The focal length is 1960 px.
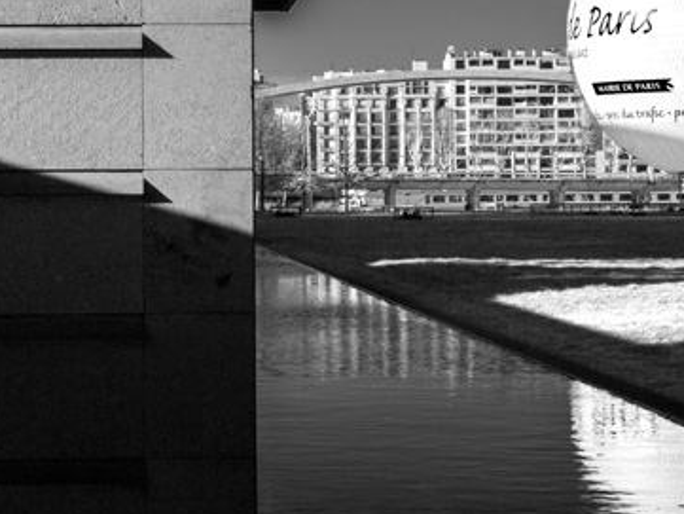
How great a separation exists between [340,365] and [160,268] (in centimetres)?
1265

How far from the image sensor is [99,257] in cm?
1011

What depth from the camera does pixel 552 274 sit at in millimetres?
43979

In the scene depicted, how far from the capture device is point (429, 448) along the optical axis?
15600mm

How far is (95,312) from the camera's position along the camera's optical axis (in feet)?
33.2

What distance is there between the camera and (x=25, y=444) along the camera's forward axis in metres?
10.0

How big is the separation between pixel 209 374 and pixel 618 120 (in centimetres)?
7181

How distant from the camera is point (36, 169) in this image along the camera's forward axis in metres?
10.1

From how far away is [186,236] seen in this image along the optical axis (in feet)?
33.4

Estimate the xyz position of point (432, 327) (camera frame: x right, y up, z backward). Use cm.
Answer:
(131, -102, -2892)

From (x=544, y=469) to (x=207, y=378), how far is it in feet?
16.0

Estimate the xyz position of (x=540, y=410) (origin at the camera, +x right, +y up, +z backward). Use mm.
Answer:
(1807, -1398, -18301)

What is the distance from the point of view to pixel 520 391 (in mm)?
20056

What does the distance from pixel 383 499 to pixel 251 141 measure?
4000mm

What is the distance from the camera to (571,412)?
18.2 metres

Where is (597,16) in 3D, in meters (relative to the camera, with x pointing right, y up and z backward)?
(10.28, 9.72, -79.83)

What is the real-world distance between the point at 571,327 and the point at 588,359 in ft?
17.2
